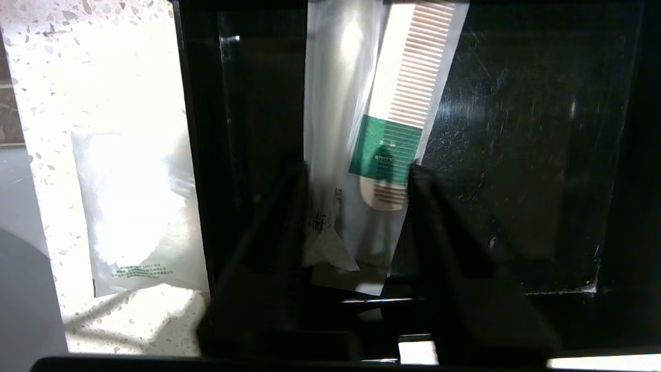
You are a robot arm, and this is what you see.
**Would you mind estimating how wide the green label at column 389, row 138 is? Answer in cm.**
About 2.8 cm.

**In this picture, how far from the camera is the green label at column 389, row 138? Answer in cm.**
About 15.8 cm.

